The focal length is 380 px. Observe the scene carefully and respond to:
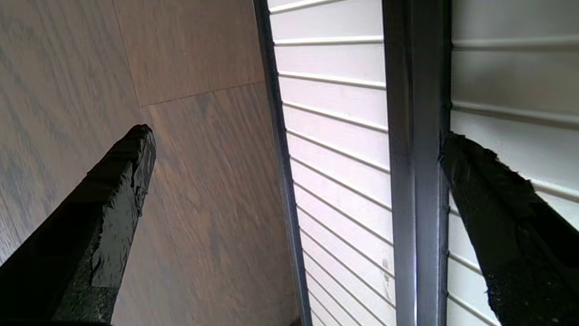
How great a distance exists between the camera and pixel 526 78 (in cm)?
11.4

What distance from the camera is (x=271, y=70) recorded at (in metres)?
0.282

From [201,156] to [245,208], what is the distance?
8.1 centimetres

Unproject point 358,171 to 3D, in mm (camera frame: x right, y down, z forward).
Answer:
(37, 5, 212)

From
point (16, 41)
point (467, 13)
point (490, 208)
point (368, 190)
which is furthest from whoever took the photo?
point (16, 41)

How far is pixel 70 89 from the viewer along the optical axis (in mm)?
313

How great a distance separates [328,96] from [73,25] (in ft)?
0.754

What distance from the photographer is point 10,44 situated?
11.23 inches

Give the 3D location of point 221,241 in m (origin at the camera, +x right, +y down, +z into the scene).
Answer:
(-0.076, 0.088, 0.420)

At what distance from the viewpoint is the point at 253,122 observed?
1.312 feet

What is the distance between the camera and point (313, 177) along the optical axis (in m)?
0.268

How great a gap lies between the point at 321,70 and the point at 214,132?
0.629 feet

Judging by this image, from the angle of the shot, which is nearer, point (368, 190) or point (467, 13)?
point (467, 13)

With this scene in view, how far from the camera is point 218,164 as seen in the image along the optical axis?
15.54 inches

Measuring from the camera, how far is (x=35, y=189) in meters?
0.320

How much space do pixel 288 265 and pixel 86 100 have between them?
29.3 centimetres

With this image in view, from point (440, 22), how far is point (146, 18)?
0.911ft

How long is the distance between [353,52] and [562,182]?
105mm

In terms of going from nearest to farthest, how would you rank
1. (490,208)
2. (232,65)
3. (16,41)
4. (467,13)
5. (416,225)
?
(490,208) < (467,13) < (416,225) < (16,41) < (232,65)

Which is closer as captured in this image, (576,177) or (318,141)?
(576,177)

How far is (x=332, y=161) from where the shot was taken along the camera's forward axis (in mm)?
238

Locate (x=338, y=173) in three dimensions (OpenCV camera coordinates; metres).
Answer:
(0.029, 0.007, 0.234)

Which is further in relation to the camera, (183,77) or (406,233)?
(183,77)
